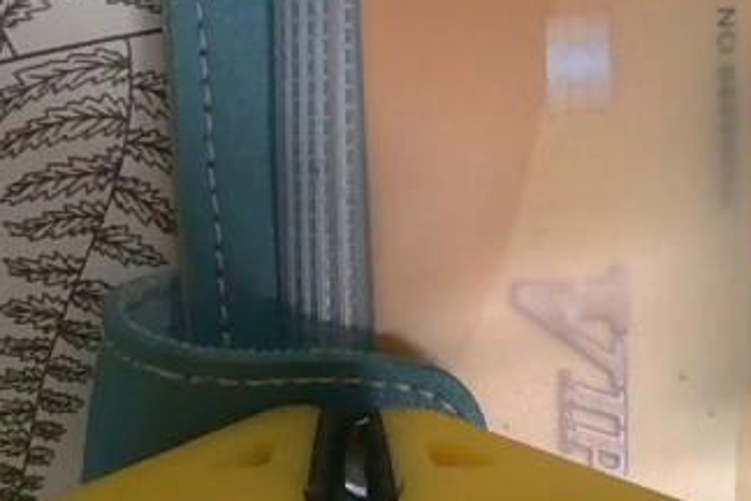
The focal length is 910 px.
how far forward must the claw go to be level with the orange VIP card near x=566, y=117
(a) 4.4 centimeters
(b) 8.2 centimeters
(c) 2.3 centimeters
(c) 2.3 centimeters
Should the jaws be shifted right to match up with the orange VIP card?
(a) Yes
(b) No
(a) Yes
Based on the hand-eye camera, up or down to aim at the orange VIP card?
(a) down
(b) up
(b) up
